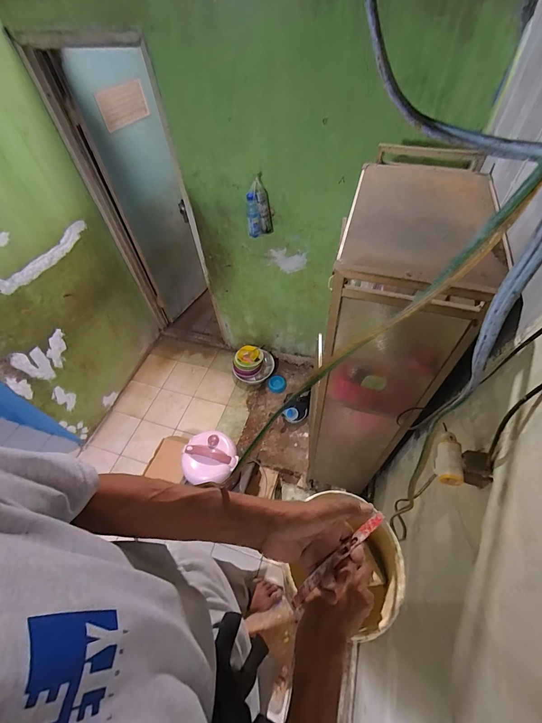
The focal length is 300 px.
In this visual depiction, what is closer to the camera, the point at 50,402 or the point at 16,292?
the point at 16,292

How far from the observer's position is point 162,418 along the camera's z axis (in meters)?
2.518

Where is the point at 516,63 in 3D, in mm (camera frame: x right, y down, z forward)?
(757, -919, 941)

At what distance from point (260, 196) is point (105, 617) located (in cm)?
166.0

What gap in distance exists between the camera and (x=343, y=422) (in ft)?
4.123

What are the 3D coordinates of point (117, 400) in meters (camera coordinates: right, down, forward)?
(-1.318, 0.335, 2.611)

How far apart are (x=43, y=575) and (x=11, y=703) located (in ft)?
0.222

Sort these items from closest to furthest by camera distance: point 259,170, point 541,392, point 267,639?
point 541,392 → point 267,639 → point 259,170

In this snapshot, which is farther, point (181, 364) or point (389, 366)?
point (181, 364)

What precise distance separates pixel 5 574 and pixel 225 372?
8.391 ft

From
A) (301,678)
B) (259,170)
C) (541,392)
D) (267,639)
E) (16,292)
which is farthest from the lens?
(16,292)

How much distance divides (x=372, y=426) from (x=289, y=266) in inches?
44.62

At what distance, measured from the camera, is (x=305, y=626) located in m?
0.345

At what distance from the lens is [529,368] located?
601 millimetres

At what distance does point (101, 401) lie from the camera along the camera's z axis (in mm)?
2384

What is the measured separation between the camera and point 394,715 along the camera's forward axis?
0.885 m

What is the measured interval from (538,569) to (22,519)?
0.688m

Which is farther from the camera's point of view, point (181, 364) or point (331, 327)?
point (181, 364)

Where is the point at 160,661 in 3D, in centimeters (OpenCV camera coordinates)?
(-9.5, 25.8, 26.3)

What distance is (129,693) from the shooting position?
0.737 feet

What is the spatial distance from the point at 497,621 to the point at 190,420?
2.266 metres

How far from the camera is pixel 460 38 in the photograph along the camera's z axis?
0.972 metres

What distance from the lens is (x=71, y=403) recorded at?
86.13 inches
